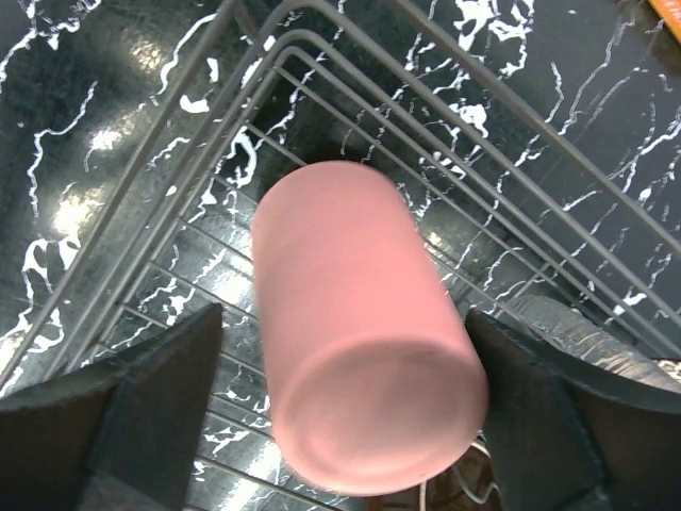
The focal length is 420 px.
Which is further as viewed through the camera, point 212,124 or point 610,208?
point 610,208

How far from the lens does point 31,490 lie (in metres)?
0.062

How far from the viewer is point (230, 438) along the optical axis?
30.7cm

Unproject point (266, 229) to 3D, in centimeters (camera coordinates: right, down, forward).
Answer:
(-3.2, -1.3, 17.3)

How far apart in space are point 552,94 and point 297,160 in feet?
0.496

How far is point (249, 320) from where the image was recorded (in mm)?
270

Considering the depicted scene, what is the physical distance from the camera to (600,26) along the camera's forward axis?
8.88 inches

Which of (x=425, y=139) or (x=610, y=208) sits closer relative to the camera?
(x=425, y=139)

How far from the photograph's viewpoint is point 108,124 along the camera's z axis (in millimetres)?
213

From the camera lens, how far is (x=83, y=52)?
19.9 centimetres

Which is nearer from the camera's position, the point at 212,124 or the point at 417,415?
the point at 417,415

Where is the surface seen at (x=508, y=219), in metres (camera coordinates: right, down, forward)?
(0.104, -0.026, 0.265)

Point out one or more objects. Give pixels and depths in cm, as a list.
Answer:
- dish rack (319,63): 21.5 cm
- pink cup (358,341): 10.5 cm

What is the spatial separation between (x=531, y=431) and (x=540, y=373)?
0.015 meters

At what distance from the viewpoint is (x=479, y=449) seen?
295 mm

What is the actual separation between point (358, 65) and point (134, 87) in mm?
114

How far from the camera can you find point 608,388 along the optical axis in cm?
7.5

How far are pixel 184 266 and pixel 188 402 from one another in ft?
0.486
